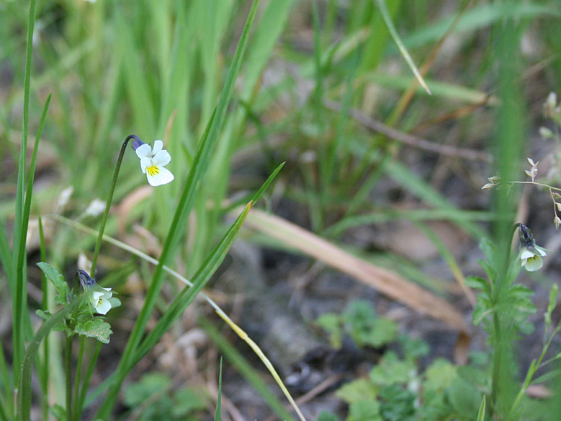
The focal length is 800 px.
Estimate the physical length of the flower stem at (x=495, y=320) from the picture. Give it in centimetres. Leave out the unit.

5.8

Please work out how wide the white violet flower at (x=155, y=163) is. Give it in centimetres. Leave out the unit.

1.4

